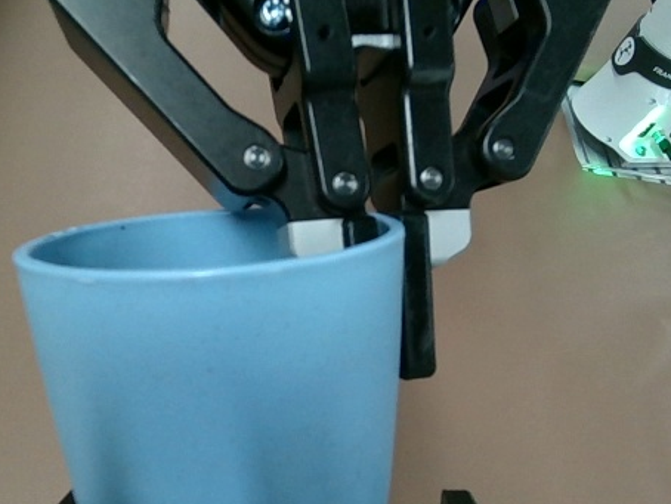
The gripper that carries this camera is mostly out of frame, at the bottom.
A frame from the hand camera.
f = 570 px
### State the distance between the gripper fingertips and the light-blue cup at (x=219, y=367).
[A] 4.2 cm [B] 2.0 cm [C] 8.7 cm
[C] 8.7 cm

